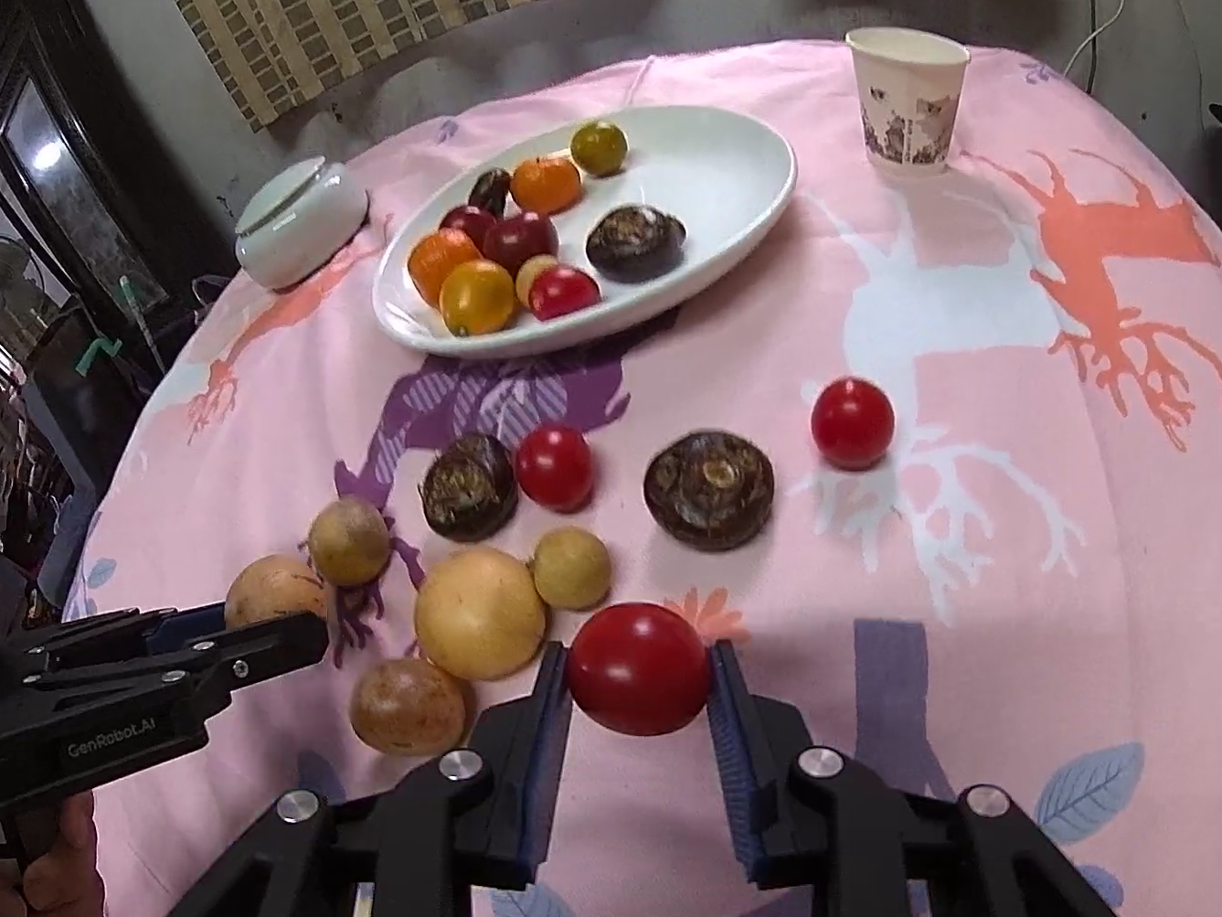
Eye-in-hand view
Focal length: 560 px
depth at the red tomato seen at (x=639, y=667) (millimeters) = 106
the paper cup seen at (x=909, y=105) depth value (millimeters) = 220
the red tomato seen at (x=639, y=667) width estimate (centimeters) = 2.9
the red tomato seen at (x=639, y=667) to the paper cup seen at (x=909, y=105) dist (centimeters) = 31.4
